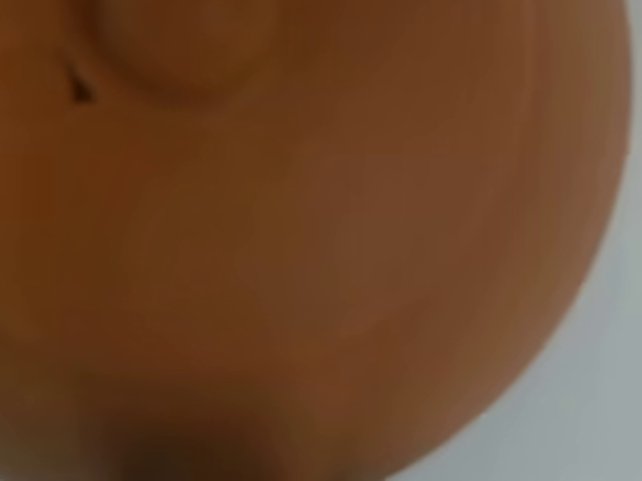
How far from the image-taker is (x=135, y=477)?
0.382 ft

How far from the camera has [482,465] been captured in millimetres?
474

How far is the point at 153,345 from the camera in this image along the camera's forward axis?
0.12 metres

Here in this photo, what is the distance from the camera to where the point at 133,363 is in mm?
115
